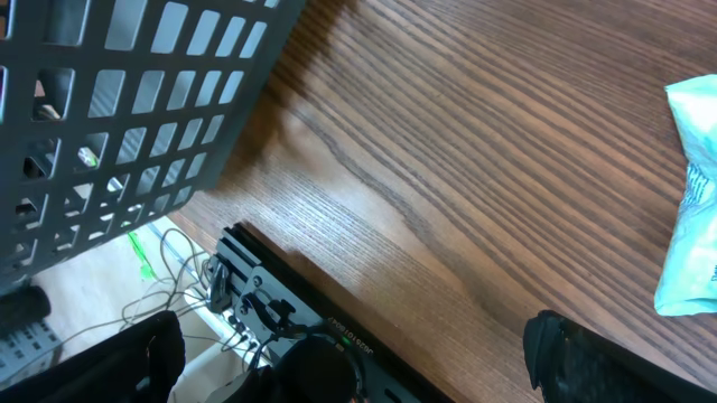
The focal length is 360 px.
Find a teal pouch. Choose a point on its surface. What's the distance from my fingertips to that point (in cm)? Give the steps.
Where the fingertips would meet: at (355, 330), depth ≈ 9.5 cm
Teal pouch: at (694, 191), depth ≈ 19.0 cm
Forward = object depth − fingertip depth = 19.0 − 9.5 = 9.5 cm
Right of the fingertips ≈ 17.8 cm
Down from the fingertips ≈ -3.9 cm
Distance = √(forward² + right² + down²) = √(9.5² + 17.8² + (-3.9)²) = 20.5 cm
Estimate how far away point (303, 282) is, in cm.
32.6
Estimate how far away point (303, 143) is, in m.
0.297
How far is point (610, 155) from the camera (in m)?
0.208
